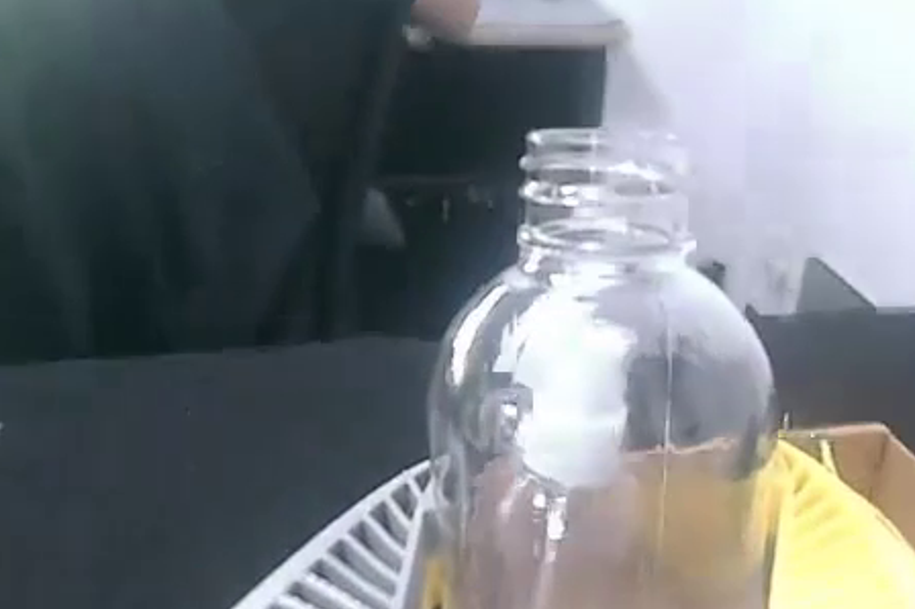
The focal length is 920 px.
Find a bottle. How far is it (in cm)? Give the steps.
Position in the image: (603, 393)
Edge pixels: (436, 471), (756, 471)
Span in pixels = 756 - 436 = 320 px
Physical span ≈ 3.8 cm
Depth = focal length * physical span / span in pixels = 920 * 3.8 / 320 = 10.9 cm
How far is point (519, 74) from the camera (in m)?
1.574
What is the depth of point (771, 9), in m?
1.559
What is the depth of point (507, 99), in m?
1.589
